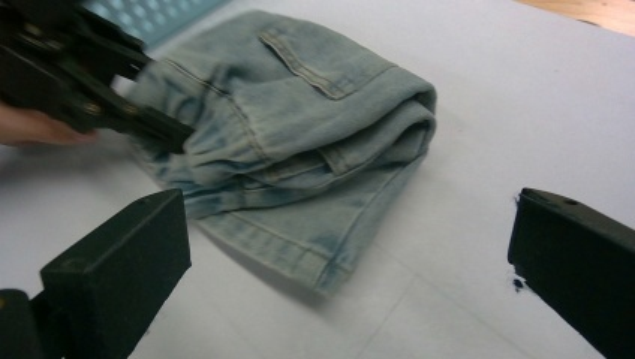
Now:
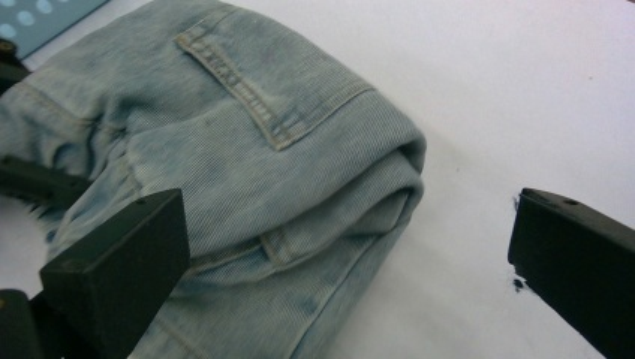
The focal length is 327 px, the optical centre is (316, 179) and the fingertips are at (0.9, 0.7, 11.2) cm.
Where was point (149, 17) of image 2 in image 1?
[240, 22]
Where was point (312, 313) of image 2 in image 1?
[361, 206]
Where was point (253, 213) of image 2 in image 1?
[326, 128]
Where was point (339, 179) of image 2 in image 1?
[381, 109]
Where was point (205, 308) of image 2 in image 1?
[282, 211]
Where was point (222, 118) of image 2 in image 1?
[295, 83]
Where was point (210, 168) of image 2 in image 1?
[293, 105]
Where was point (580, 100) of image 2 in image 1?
[550, 85]
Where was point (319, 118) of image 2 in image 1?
[363, 81]
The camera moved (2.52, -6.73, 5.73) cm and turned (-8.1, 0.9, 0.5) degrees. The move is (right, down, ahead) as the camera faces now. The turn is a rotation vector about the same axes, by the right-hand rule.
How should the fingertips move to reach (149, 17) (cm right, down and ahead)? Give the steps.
In image 1: (240, 22)
Lens distortion: small
Without the rotation = (240, 22) rotated by (8.1, -0.9, -0.5) degrees = (226, -39)
Disparity in x = 226 − 149 = 77 px
Pixels from centre = 226 − 316 = -90 px
Depth = (focal length × move right − pixels from centre × move ahead) ÷ disparity = (327 × 2.52 − (-90) × 5.73) ÷ 77 = (824.04 − (-515.7)) ÷ 77 = 1339.74 ÷ 77 = 17.4 cm
Right of the camera = (x − centre x) × depth ÷ focal length = (149 − 316) × 17.4 ÷ 327 = -8.9 cm
Down from the camera = (y − centre y) × depth ÷ focal length = (17 − 179) × 17.4 ÷ 327 = -8.6 cm
From the fingertips = (right, down, depth) − fingertips = (-8.9, -8.6, 17.4) − (0.9, 0.7, 11.2) = (-9.8, -9.3, 6.2) cm
Between the fingers? no
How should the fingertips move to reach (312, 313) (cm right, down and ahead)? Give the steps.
In image 1: (361, 206)
Lens distortion: small
Without the rotation = (361, 206) rotated by (8.1, -0.9, -0.5) degrees = (356, 159)
Disparity in y = 159 − 313 = -154 px
Pixels from centre = 159 − 179 = -20 px
Depth = (focal length × move down − pixels from centre × move ahead) ÷ disparity = (327 × (-6.73) − (-20) × 5.73) ÷ (-154) = (-2200.71 − (-114.6)) ÷ (-154) = -2086.11 ÷ (-154) = 13.5 cm
Right of the camera = (x − centre x) × depth ÷ focal length = (312 − 316) × 13.5 ÷ 327 = -0.2 cm
Down from the camera = (y − centre y) × depth ÷ focal length = (313 − 179) × 13.5 ÷ 327 = 5.5 cm
From the fingertips = (right, down, depth) − fingertips = (-0.2, 5.5, 13.5) − (0.9, 0.7, 11.2) = (-1.1, 4.8, 2.3) cm
Between the fingers? no
